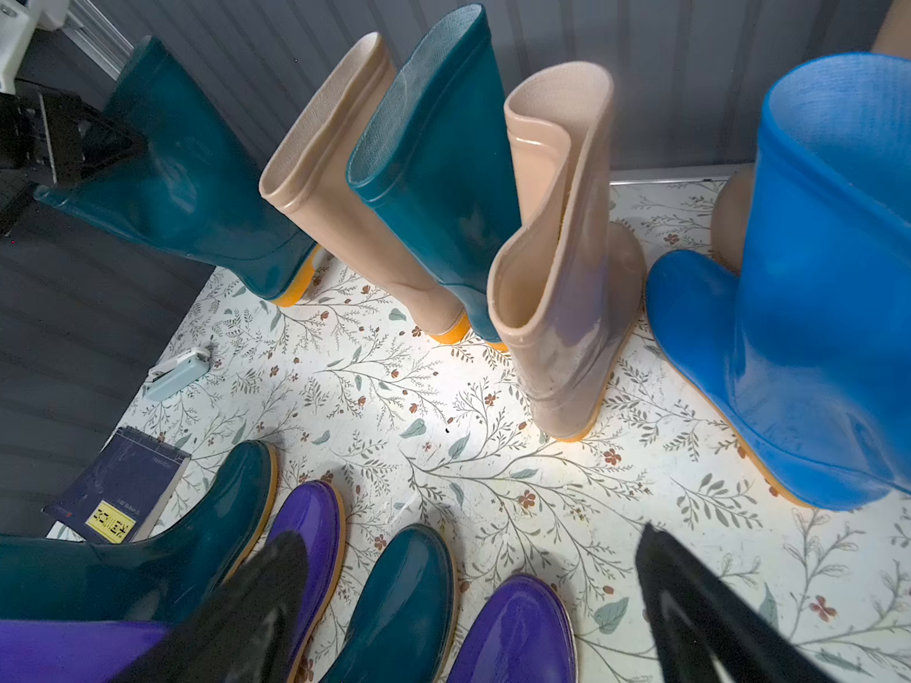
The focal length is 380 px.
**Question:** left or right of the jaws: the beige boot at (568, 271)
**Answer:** Easy: right.

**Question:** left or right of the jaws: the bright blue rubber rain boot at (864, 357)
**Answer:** Easy: right.

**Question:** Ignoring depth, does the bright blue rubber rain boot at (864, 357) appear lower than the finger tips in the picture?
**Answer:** No.

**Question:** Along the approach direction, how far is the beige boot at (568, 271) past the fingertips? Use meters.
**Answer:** Close to 0.101 meters.

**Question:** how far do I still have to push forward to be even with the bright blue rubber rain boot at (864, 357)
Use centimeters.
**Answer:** 7.7 centimeters ahead.

